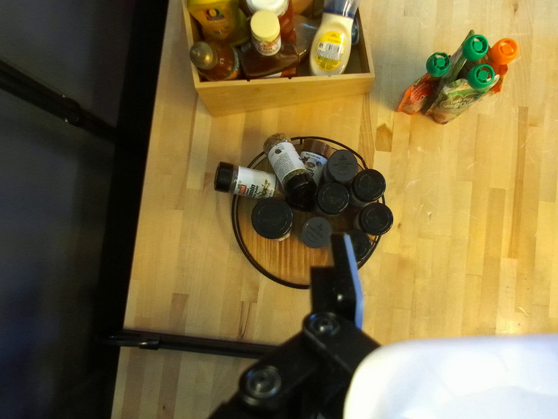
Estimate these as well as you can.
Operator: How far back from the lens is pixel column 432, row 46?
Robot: 69.9 centimeters
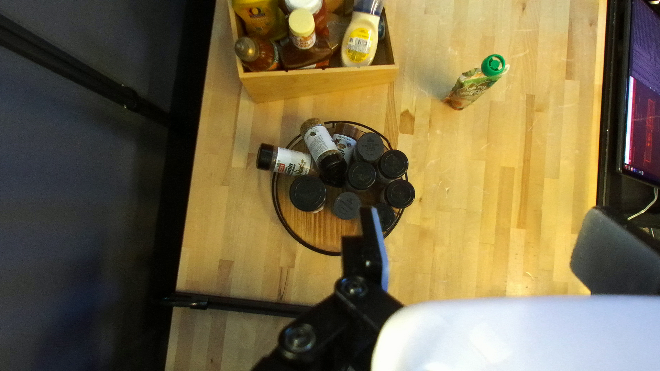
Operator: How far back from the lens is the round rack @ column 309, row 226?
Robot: 66.4 centimeters
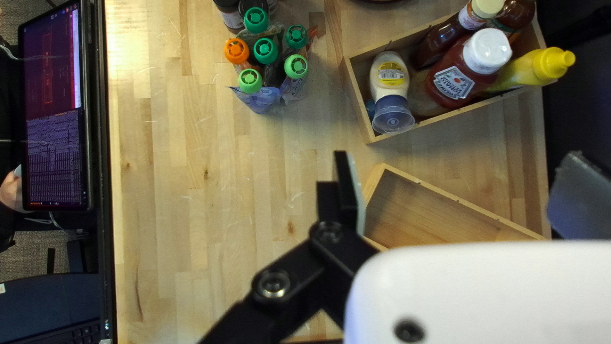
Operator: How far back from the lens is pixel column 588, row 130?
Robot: 74.5 centimeters
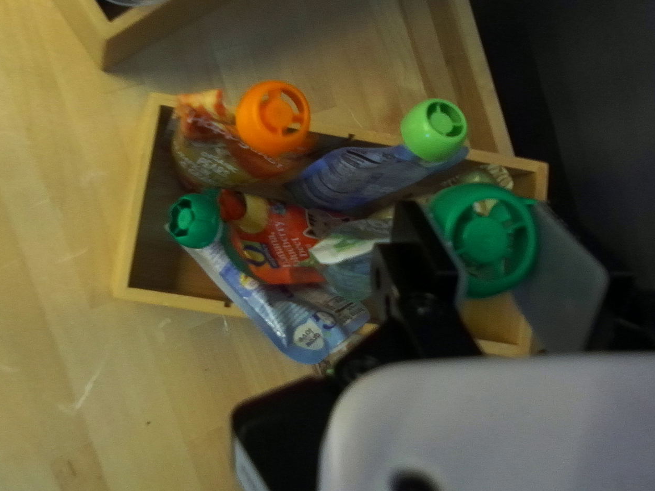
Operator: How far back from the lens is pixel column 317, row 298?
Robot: 33.2 centimeters
